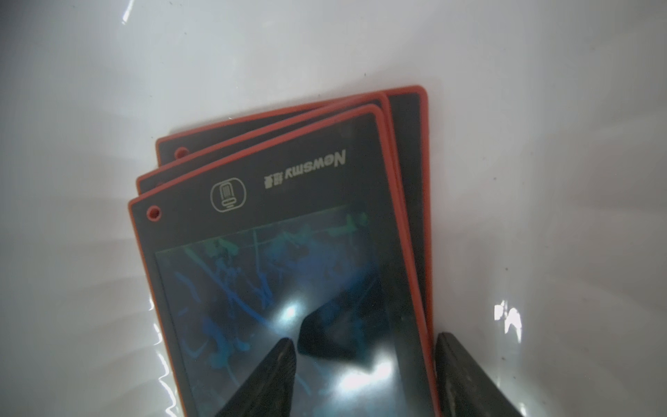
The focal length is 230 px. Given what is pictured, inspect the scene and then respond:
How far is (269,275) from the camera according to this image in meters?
0.096

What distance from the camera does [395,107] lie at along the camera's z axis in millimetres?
86

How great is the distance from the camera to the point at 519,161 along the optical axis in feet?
0.261

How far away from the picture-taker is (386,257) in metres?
0.081

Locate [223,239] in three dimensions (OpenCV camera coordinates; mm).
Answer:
(-51, 11, 101)

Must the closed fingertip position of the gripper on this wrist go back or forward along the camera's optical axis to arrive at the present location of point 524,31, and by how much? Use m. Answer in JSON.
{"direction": "back", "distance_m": 0.021}

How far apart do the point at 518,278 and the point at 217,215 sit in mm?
120

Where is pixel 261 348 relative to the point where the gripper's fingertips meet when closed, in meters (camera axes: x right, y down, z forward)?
(-0.035, 0.004, 0.007)

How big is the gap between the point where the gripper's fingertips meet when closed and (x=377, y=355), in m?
0.016

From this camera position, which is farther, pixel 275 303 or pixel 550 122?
pixel 275 303

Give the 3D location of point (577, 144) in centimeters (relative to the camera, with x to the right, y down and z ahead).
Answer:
(7.4, -2.0, 7.3)

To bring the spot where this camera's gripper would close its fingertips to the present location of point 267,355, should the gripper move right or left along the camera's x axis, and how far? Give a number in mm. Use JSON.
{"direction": "left", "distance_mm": 27}

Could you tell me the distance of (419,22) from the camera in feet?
0.273

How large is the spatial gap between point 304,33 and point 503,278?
118 mm

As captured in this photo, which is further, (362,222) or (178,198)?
(178,198)

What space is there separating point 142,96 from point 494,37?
0.155m

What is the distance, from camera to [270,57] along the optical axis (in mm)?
99

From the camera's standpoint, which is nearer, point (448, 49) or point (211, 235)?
point (448, 49)

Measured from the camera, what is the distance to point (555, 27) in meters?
0.072

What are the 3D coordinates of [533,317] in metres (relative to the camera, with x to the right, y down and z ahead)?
(0.070, 0.035, 0.085)

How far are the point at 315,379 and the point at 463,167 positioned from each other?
0.097 metres

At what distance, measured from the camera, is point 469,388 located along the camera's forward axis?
6.6cm

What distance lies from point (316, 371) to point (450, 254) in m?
0.069

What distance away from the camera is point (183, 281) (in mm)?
110

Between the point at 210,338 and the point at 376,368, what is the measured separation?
78 millimetres
